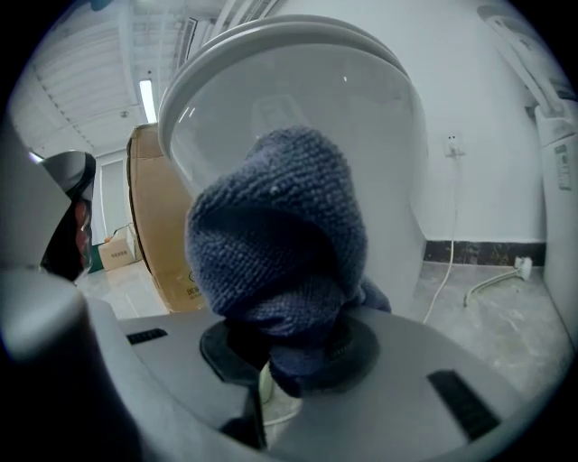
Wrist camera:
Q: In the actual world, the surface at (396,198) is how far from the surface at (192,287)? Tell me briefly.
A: Close to 24.3 inches.
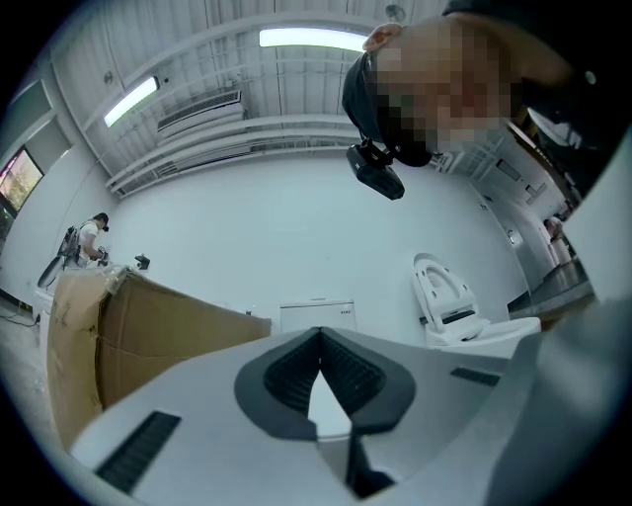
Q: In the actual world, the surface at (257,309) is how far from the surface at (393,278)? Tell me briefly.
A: Close to 36.3 inches.
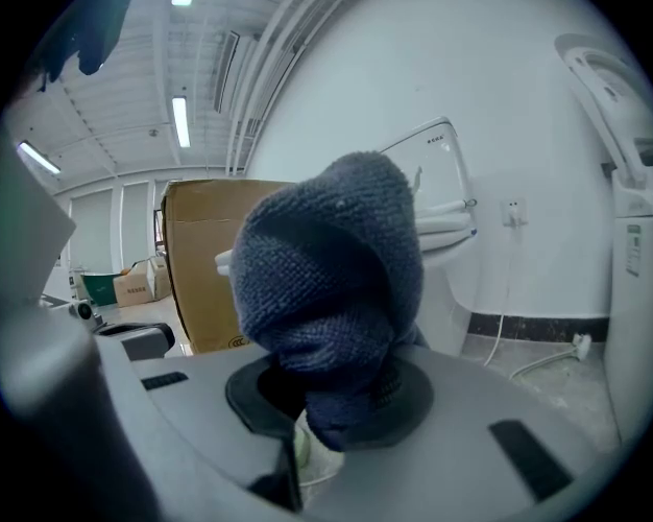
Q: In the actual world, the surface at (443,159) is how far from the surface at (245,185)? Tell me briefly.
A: Close to 21.9 inches.
